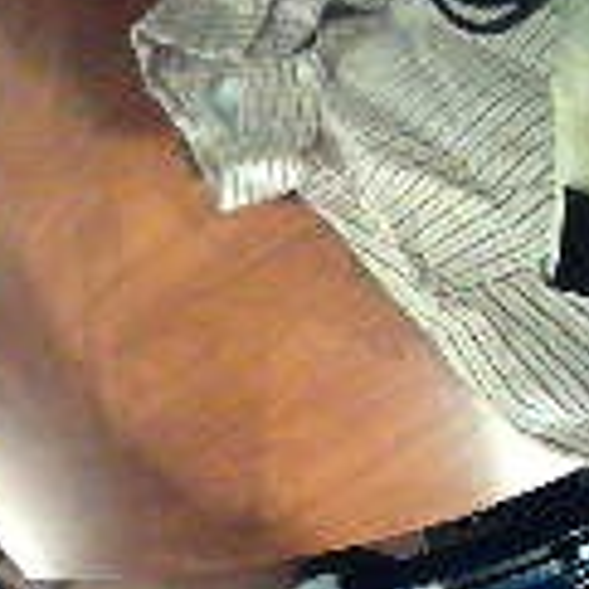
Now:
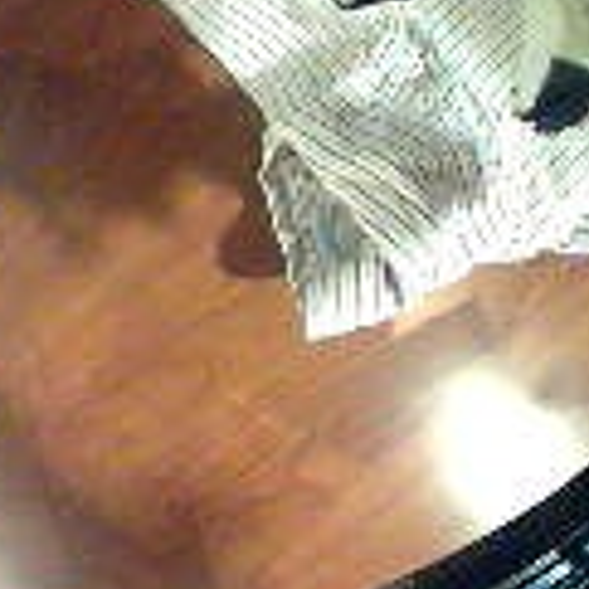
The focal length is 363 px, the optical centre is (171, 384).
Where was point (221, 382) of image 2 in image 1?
[246, 335]
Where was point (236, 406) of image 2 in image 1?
[258, 358]
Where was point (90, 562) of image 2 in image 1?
[125, 486]
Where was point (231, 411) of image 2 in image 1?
[253, 362]
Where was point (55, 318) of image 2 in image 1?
[103, 270]
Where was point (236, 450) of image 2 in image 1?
[256, 397]
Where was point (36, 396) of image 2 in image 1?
[85, 338]
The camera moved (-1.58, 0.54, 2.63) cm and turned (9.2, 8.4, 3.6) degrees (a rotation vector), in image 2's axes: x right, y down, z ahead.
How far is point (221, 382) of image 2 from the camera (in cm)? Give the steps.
In image 1: (246, 335)
Lens distortion: small
Corrected for the turn = (246, 335) rotated by (-9.2, -8.4, -3.6) degrees = (190, 391)
Shift in x = 190 − 221 = -31 px
Pixels from centre = 190 − 171 = 19 px
Depth = (focal length × move right − pixels from centre × move ahead) ÷ shift = (363 × (-1.58) − 19 × 2.63) ÷ (-31) = (-573.54 − 49.97) ÷ (-31) = -623.51 ÷ (-31) = 20.1 cm
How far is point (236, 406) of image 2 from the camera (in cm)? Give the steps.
In image 1: (258, 358)
Lens distortion: small
Corrected for the turn = (258, 358) rotated by (-9.2, -8.4, -3.6) degrees = (203, 413)
Shift in x = 203 − 236 = -33 px
Pixels from centre = 203 − 171 = 32 px
Depth = (focal length × move right − pixels from centre × move ahead) ÷ shift = (363 × (-1.58) − 32 × 2.63) ÷ (-33) = (-573.54 − 84.16) ÷ (-33) = -657.7 ÷ (-33) = 19.9 cm
